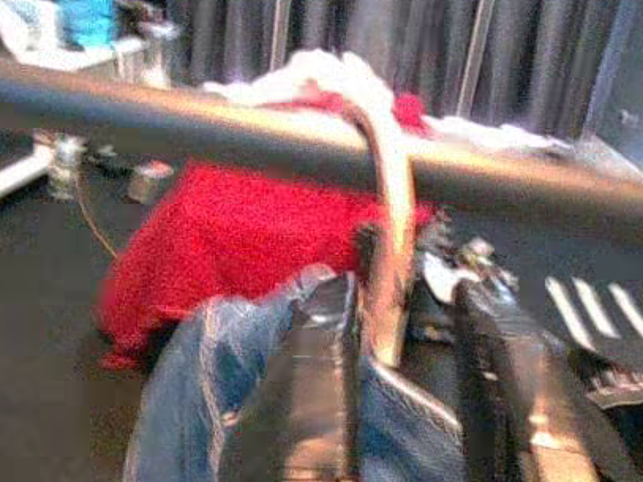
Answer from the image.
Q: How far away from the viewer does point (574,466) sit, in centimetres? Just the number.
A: 6.5
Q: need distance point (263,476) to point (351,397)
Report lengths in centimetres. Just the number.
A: 1.4
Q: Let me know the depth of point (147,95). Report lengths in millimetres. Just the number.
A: 182
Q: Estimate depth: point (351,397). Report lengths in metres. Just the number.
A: 0.073
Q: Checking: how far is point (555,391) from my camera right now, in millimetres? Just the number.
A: 73
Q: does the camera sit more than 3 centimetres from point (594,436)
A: Yes
